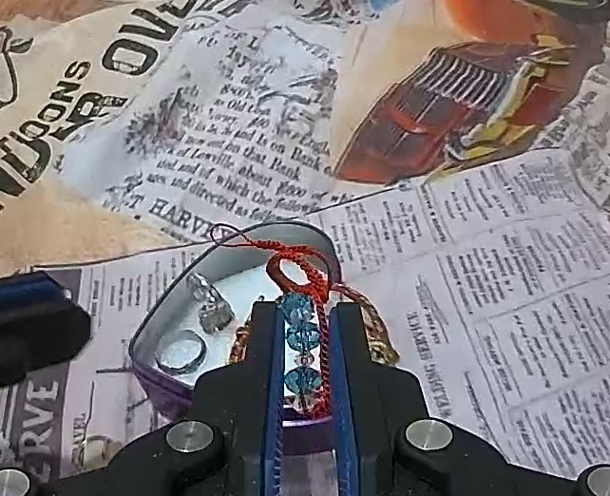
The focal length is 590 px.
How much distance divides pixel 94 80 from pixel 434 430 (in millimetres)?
358

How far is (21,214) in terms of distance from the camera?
0.299m

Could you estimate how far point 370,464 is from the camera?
0.260ft

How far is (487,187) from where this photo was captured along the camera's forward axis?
302mm

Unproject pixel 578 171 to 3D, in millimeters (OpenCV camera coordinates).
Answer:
(158, -41, 312)

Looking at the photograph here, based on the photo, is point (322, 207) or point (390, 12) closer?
point (322, 207)

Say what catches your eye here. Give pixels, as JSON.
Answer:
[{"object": "red beaded cord", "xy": [300, 311]}]

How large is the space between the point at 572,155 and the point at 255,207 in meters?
0.187

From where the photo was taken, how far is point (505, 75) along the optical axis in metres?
0.365

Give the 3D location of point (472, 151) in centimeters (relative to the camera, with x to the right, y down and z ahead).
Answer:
(9.9, -5.5, 33.4)

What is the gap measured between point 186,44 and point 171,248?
140 millimetres

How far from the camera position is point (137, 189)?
32.1 centimetres

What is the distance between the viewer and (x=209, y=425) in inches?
3.24

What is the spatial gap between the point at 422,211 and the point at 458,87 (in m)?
0.102

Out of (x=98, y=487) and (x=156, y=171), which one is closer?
(x=98, y=487)

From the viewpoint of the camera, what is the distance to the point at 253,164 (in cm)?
32.1

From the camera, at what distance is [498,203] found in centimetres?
29.3

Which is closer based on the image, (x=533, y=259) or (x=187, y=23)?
(x=533, y=259)
